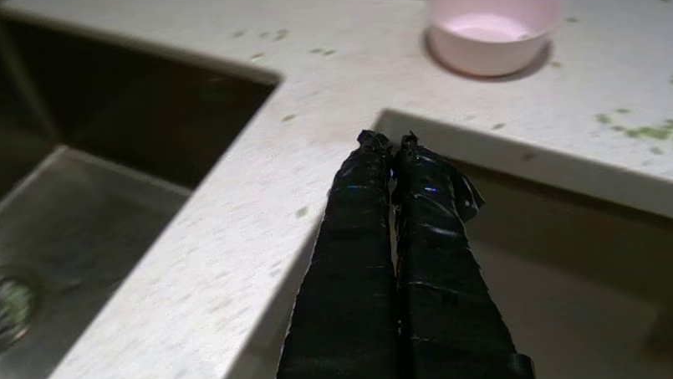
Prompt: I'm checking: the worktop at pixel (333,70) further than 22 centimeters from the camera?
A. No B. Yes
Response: B

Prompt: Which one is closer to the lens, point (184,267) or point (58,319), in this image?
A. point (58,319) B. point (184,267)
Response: B

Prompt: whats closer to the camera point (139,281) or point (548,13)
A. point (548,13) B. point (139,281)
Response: B

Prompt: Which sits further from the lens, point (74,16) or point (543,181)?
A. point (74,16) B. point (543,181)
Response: A

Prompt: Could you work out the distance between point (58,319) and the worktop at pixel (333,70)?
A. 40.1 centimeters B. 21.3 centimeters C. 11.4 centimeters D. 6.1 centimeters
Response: A

